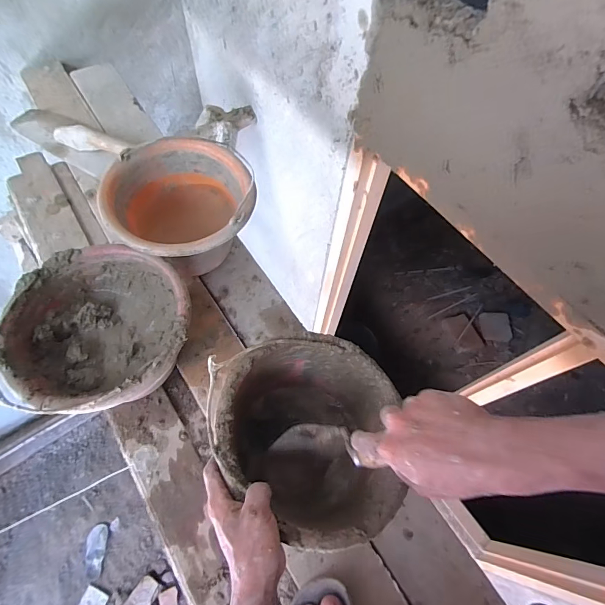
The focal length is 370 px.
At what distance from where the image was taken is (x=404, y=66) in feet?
1.946

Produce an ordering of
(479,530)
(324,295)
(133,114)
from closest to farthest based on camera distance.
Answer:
(133,114), (324,295), (479,530)

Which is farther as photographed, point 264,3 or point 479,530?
point 479,530

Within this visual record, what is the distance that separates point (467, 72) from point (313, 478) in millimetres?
588

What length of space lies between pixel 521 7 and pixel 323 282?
98.2cm

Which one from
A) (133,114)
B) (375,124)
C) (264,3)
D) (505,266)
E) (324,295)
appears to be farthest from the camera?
(324,295)

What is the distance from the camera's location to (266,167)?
125.5 centimetres

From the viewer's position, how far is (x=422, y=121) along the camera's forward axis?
615 mm

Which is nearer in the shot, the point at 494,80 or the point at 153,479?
the point at 494,80

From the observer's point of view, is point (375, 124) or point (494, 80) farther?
point (375, 124)

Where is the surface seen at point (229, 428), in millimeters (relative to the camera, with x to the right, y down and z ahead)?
(-84, 144, 420)

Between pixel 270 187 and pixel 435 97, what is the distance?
80.6 cm

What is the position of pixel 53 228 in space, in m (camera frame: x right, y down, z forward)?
(-0.533, -0.158, 0.778)

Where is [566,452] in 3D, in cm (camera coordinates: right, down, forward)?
(18.6, 10.6, 26.4)

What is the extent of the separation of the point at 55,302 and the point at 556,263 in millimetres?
768

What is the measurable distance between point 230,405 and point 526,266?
501 mm

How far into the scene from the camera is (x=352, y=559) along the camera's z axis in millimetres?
535

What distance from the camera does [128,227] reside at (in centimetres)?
67.8

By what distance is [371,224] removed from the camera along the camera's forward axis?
41.14 inches

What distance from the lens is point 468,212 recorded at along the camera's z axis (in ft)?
2.086

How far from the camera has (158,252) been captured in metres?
0.567

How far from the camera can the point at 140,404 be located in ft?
2.020

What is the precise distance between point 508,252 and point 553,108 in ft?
0.727
